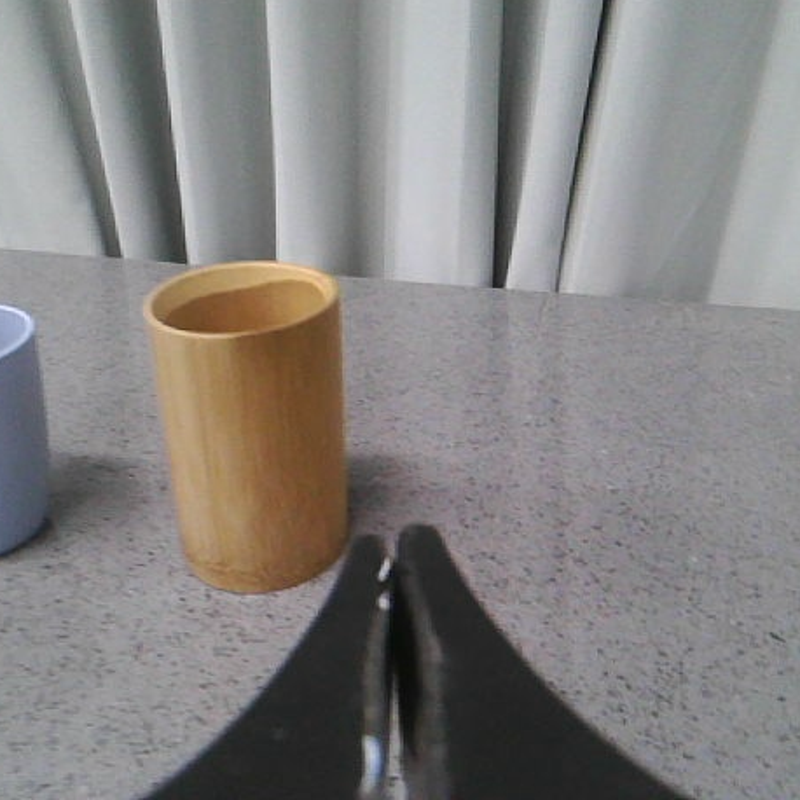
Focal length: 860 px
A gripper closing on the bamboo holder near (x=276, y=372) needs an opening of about 0.074 m.
